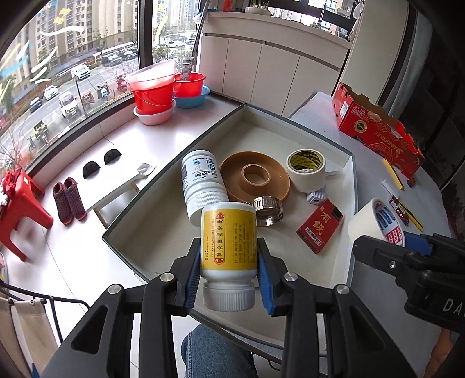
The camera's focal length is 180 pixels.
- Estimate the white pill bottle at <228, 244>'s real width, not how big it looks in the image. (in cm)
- 3.2 centimetres
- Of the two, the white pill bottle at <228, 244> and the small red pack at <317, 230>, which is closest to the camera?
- the white pill bottle
